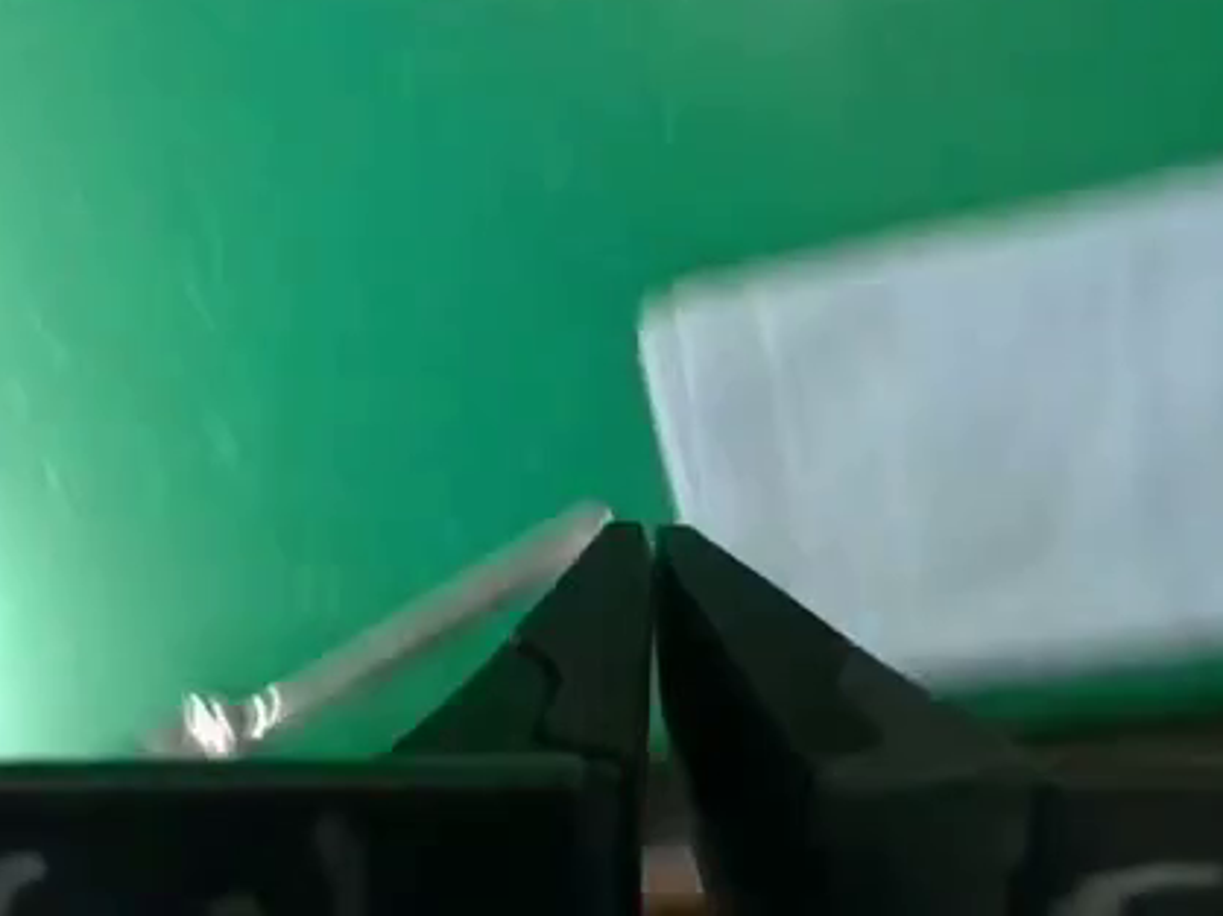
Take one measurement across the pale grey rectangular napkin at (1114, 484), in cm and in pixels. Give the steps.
True span ~ 14.4 cm
Opposite edges: (1059, 202), (1149, 656)
Span in the image = sqrt((1149 - 1059)**2 + (656 - 202)**2) = 463 px
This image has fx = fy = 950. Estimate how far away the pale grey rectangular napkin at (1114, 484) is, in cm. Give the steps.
Depth = focal length * true span / span in the image = 950 * 14.4 / 463 = 29.5 cm
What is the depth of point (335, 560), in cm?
31.9
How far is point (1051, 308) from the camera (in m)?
0.27
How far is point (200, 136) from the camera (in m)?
0.29
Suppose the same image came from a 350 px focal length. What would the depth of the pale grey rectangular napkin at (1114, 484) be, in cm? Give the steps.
Depth = focal length * true span / span in the image = 350 * 14.4 / 463 = 10.9 cm
